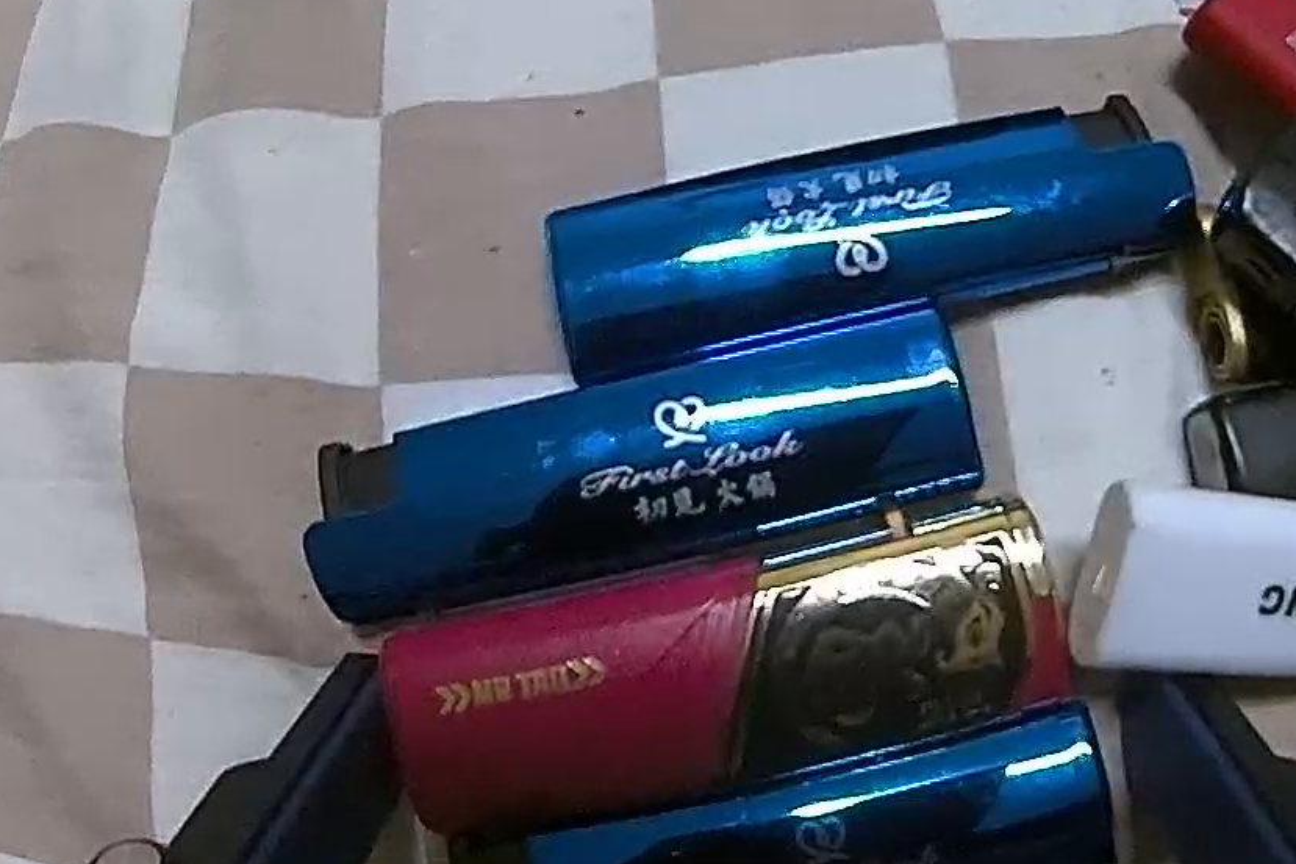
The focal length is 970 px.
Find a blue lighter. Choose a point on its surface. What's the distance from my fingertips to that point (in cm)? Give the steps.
Where the fingertips would meet: at (761, 656), depth ~ 13.1 cm
Blue lighter: at (1018, 202), depth ~ 9.8 cm
Ahead = object depth - fingertip depth = 9.8 - 13.1 = -3.3 cm
Right of the fingertips ~ 2.7 cm
Down from the fingertips ~ -5.6 cm
Total distance = sqrt(ahead**2 + right**2 + down**2) = sqrt((-3.3)**2 + 2.7**2 + (-5.6)**2) = 7.0 cm
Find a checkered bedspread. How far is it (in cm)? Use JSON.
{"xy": [80, 61], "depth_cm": 11.1}
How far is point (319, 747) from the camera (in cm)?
8.0
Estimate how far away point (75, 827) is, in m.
0.09
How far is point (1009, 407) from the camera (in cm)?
10.4
